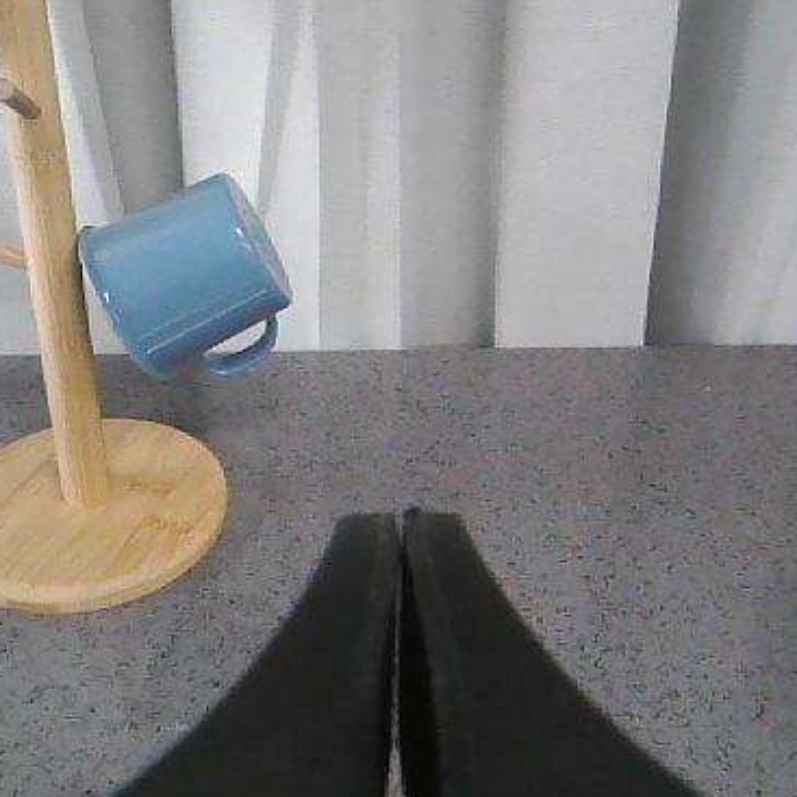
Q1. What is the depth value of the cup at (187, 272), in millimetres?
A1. 445 millimetres

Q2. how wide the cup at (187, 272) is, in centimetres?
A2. 7.5 centimetres

